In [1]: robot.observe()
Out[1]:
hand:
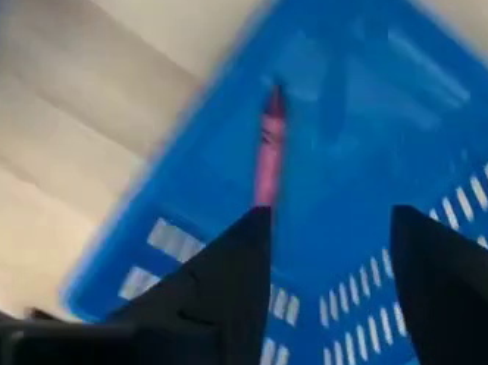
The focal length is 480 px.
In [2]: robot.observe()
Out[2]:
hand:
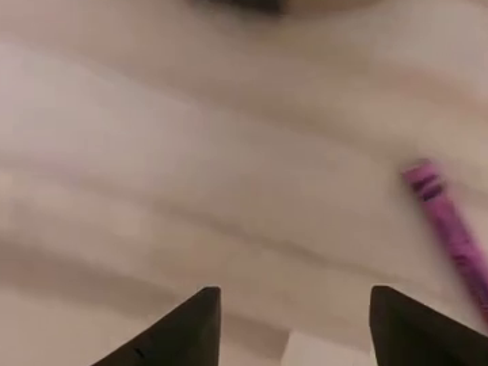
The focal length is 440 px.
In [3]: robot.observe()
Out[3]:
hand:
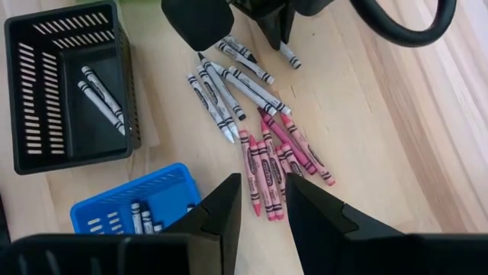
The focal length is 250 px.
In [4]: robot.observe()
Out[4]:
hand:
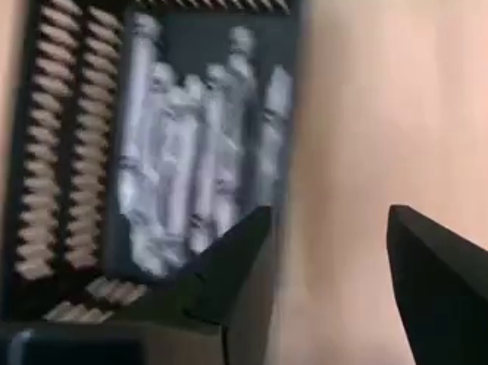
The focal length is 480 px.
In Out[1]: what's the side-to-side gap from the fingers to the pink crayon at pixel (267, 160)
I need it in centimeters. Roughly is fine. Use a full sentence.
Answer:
The lateral offset of the pink crayon at pixel (267, 160) from the gripper fingertips is 2 centimeters to the left.
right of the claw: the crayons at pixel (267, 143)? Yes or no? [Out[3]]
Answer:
Yes
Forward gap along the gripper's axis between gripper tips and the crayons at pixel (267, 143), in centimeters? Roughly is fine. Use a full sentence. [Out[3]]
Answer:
Ignoring sideways offset, the crayons at pixel (267, 143) are ahead of the fingertips along the gripper's axis by 15 centimeters.
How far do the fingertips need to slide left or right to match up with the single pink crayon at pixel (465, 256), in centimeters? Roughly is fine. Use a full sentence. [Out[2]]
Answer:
The lateral move that lines the hand up with the single pink crayon at pixel (465, 256) is 6 centimeters to the right.
